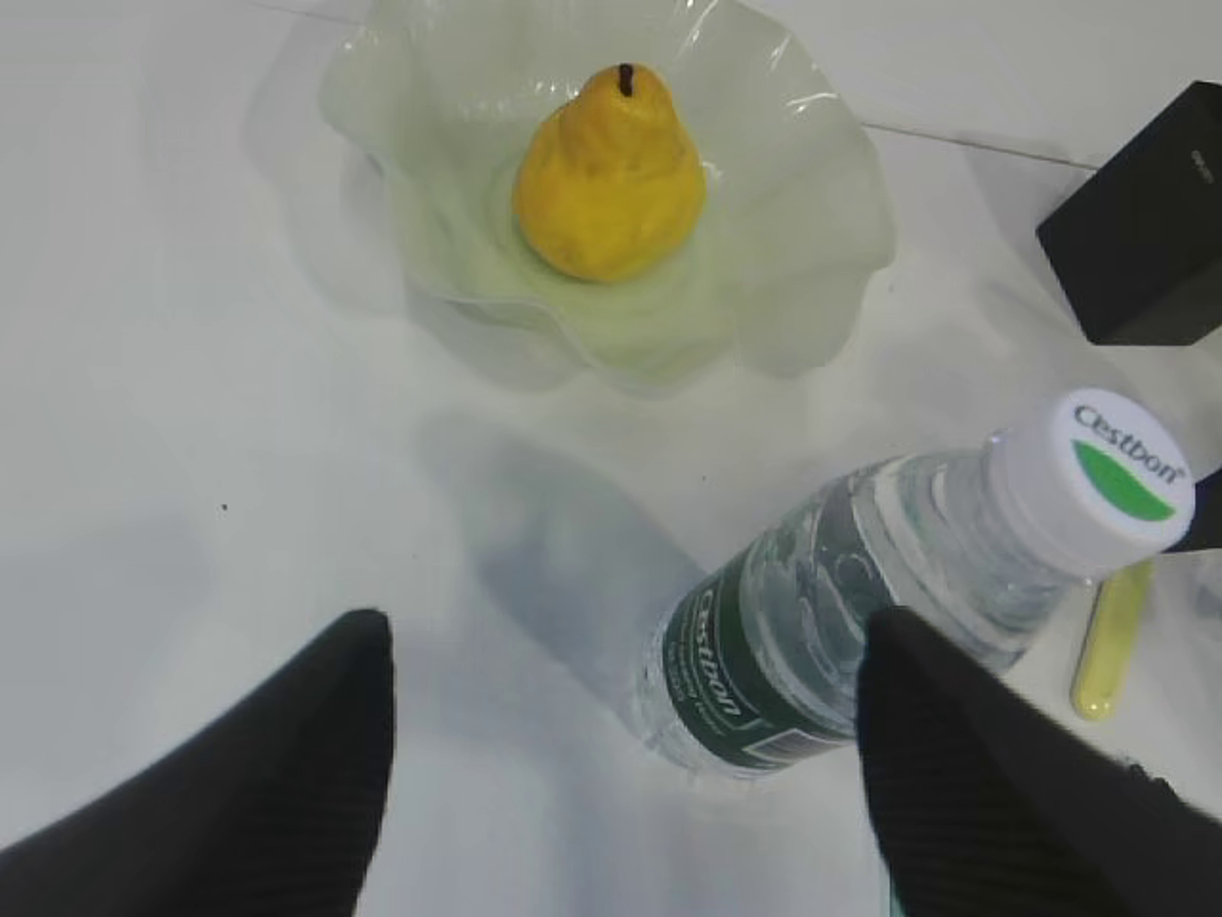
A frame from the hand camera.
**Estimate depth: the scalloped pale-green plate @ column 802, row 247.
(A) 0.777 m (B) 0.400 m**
B

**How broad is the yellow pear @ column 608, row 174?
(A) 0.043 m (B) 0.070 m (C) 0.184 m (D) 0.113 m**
B

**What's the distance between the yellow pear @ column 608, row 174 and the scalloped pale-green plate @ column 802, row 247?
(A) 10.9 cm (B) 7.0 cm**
A

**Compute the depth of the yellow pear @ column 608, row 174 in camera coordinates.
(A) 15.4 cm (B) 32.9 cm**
B

